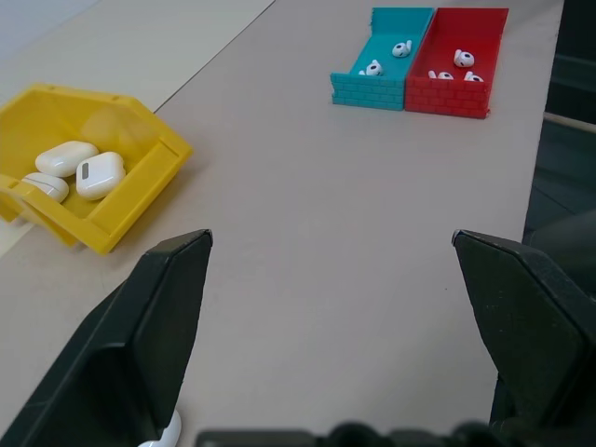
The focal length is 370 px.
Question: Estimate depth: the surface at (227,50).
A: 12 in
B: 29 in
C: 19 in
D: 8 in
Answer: C

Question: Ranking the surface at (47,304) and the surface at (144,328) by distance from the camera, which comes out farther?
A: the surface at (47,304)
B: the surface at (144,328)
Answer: A

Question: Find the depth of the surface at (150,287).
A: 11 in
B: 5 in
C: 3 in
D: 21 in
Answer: C

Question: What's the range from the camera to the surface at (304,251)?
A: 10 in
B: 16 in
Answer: A

